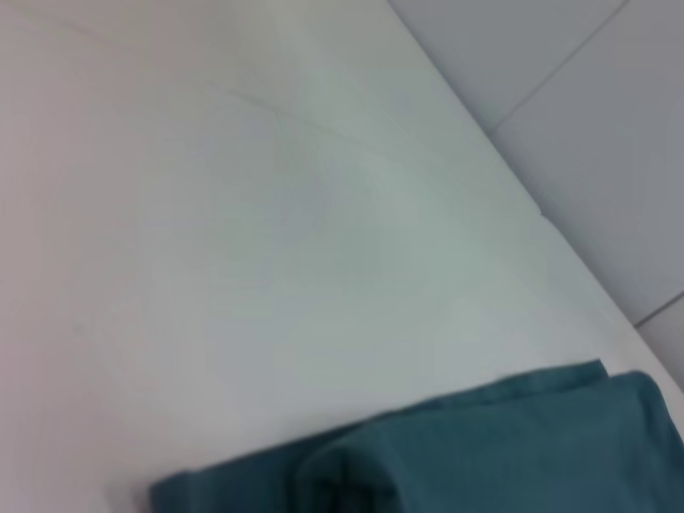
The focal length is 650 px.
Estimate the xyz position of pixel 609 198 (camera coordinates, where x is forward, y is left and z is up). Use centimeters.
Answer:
(98.4, -41.1, 9.4)

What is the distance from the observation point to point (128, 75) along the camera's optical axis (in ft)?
1.376

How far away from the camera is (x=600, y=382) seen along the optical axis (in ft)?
1.943

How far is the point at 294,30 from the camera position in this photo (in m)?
0.736

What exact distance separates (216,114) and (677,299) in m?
0.733

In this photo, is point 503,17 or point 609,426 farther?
point 503,17

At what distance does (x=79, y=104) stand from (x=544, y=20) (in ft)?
2.984

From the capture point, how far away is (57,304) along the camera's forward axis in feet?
0.865

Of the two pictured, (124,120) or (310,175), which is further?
(310,175)

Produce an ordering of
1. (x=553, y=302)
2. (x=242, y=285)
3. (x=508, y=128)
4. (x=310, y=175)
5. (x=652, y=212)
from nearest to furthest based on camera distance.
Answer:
(x=242, y=285) < (x=310, y=175) < (x=553, y=302) < (x=652, y=212) < (x=508, y=128)

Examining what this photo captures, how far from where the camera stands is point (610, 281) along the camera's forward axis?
97.2 centimetres

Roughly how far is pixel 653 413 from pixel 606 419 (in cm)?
6.9

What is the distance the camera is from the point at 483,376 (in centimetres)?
48.2

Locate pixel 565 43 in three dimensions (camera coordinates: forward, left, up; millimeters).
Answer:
(1046, -367, 347)

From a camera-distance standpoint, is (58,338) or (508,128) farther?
(508,128)

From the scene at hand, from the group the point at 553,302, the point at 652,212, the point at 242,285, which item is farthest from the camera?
the point at 652,212

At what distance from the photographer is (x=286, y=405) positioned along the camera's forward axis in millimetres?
314

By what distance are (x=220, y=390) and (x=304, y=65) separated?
46.5 cm

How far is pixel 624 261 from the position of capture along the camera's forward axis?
3.157 feet

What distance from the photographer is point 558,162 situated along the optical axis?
1.039m

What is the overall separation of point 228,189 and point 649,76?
0.793 meters

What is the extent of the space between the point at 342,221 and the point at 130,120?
17.2cm

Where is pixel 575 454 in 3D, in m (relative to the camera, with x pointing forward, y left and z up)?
(0.482, -0.176, -0.142)
